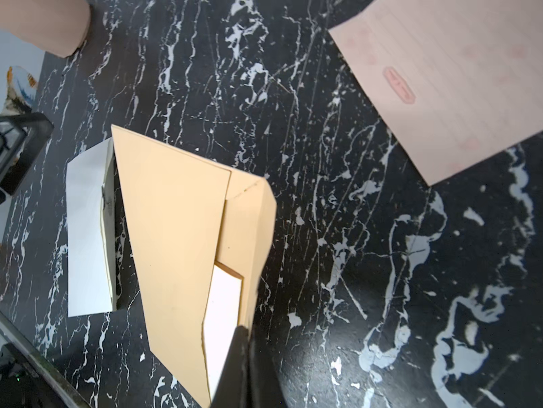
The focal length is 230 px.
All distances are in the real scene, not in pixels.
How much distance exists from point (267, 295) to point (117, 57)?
395 millimetres

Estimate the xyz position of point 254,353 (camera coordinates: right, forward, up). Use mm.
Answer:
(-6, 76, -47)

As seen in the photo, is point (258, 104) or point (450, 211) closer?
point (450, 211)

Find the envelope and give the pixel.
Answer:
[173, 218]

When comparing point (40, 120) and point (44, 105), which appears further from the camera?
point (44, 105)

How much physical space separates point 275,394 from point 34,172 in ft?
1.897

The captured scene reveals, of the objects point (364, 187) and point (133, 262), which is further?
point (133, 262)

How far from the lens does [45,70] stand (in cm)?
43.2

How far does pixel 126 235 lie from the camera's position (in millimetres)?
271

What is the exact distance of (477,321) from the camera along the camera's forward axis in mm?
146

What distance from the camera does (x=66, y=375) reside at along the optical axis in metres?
0.282

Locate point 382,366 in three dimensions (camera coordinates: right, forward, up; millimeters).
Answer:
(73, 159, -101)

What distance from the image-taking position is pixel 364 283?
0.169 m

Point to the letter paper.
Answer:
[224, 303]

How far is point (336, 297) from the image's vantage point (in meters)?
0.175

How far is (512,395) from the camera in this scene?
0.136 m

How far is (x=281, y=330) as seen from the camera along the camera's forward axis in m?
0.186

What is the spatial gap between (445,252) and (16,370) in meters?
0.559

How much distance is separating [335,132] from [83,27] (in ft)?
1.577
